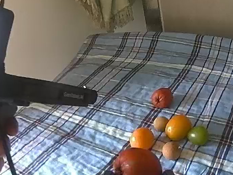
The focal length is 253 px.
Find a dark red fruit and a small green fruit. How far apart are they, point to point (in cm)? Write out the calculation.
Dark red fruit: pixel (138, 169), depth ~ 13.0 cm
Small green fruit: pixel (198, 135), depth ~ 32.9 cm
Gap in the image plane ~ 8.1 cm
Depth gap = 32.9 - 13.0 = 19.9 cm
Distance = sqrt(gap in the image plane**2 + depth gap**2) = sqrt(8.1**2 + 19.9**2) = 21.5 cm
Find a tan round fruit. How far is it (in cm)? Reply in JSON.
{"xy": [171, 150], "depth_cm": 31.6}
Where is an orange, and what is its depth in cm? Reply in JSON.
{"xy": [178, 127], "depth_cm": 34.0}
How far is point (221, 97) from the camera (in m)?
0.41
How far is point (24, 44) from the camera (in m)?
0.60
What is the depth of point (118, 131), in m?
0.39
